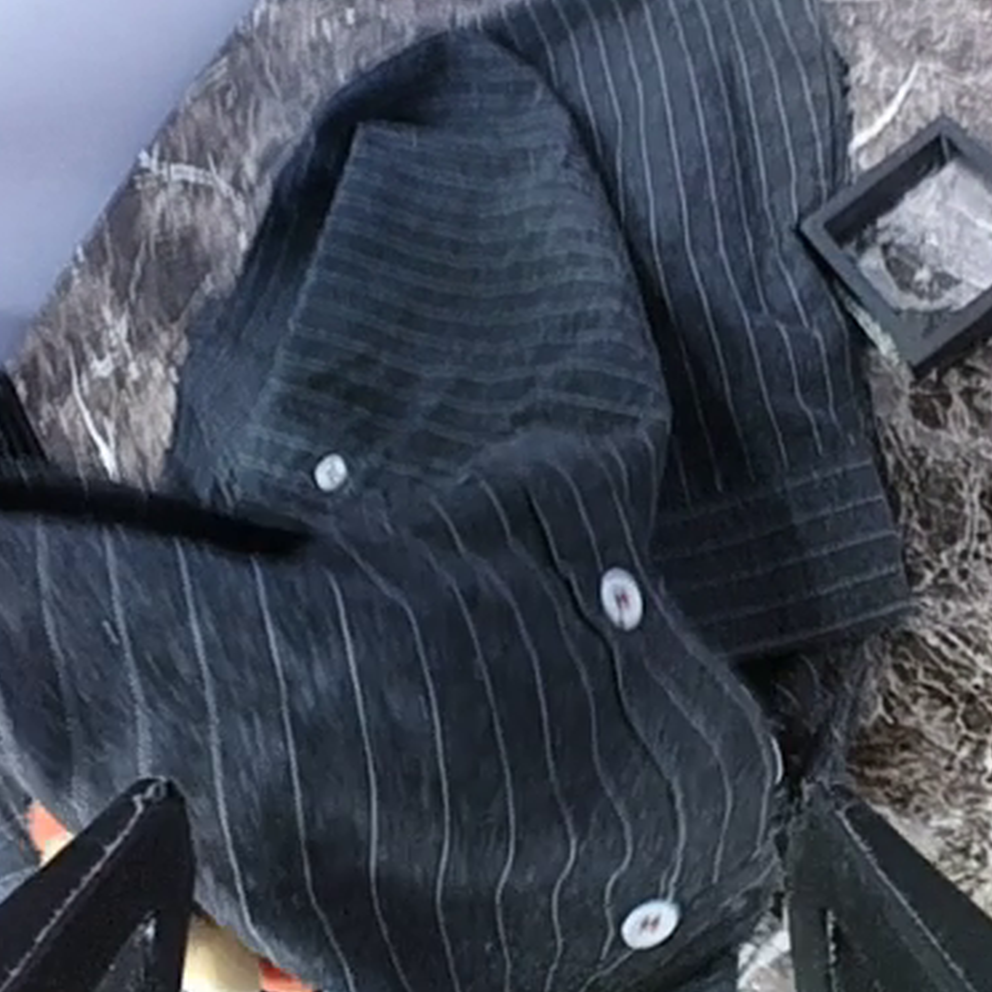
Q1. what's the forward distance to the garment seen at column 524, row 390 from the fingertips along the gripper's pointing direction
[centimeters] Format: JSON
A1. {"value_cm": 19.7}

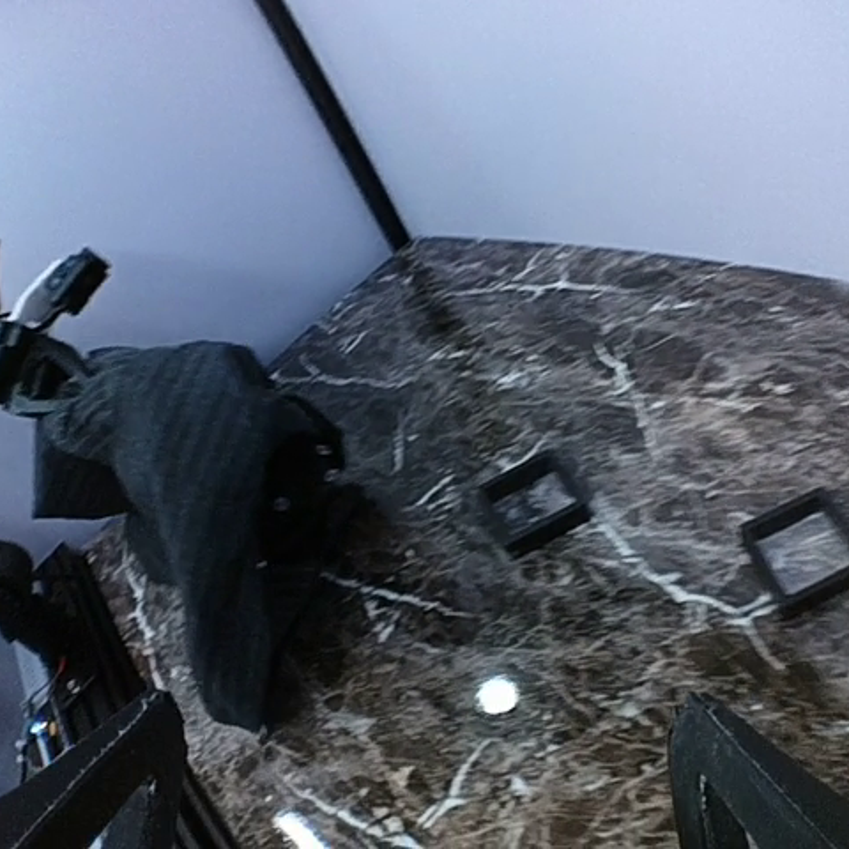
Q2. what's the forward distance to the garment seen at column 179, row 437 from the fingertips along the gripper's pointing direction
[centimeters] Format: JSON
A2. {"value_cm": 25.8}

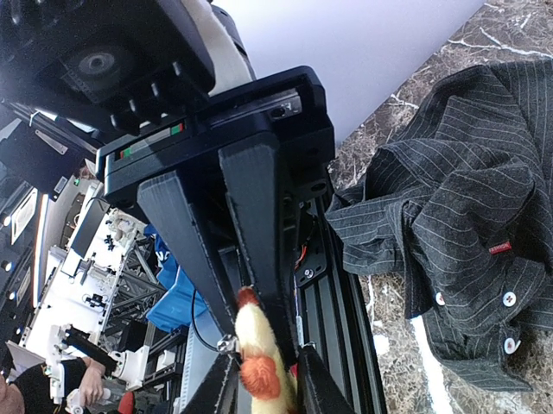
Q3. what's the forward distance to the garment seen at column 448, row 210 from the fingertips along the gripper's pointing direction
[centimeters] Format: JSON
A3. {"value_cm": 9.2}

